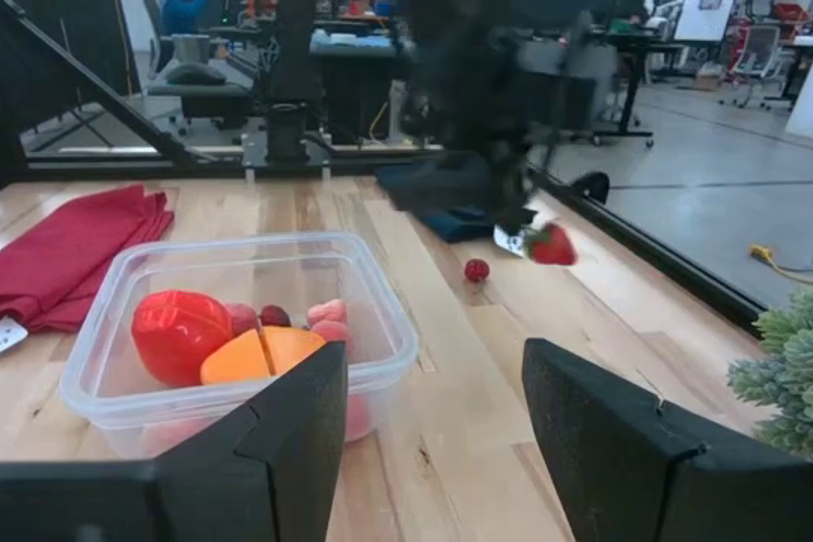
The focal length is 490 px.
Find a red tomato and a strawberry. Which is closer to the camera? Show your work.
Red tomato: pixel (182, 321), depth ~ 29.0 cm
Strawberry: pixel (550, 250), depth ~ 37.6 cm
Comparison: 29.0 < 37.6
Closer to the camera: red tomato
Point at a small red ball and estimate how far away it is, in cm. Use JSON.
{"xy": [476, 268], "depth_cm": 45.5}
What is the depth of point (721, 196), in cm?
324.2
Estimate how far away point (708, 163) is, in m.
3.920
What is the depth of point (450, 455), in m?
0.280
